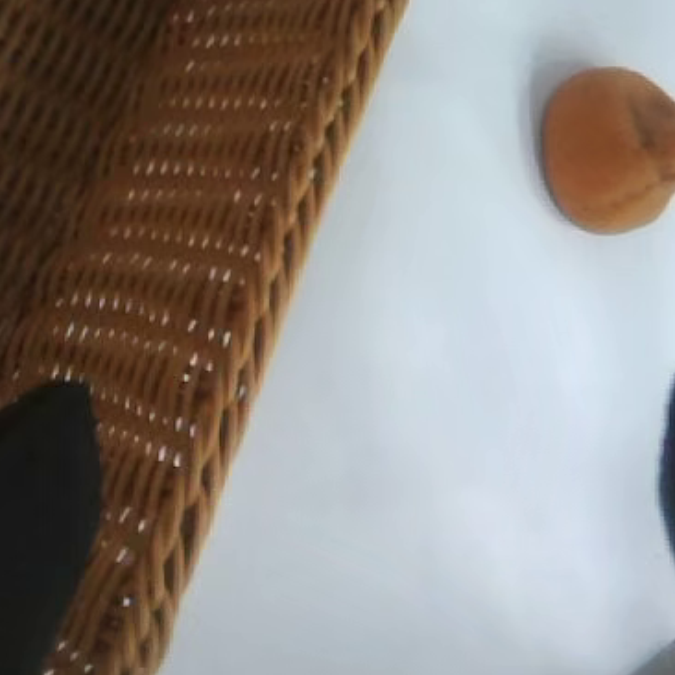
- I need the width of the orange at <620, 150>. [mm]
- 73 mm.
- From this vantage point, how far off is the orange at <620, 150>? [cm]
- 44.7 cm.
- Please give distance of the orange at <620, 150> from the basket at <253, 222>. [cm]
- 25.1 cm.
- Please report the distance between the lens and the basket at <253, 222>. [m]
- 0.244 m.
